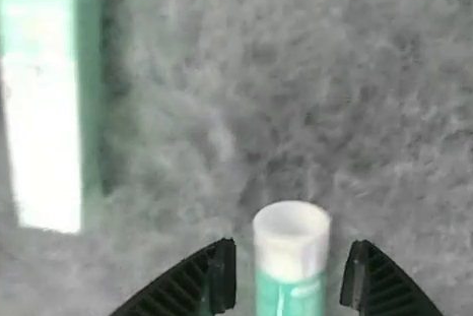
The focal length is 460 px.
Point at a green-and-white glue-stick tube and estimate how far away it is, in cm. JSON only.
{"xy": [289, 312], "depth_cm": 12.7}
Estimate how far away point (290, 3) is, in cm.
11.0
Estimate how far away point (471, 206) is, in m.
0.131
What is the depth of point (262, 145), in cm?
12.4
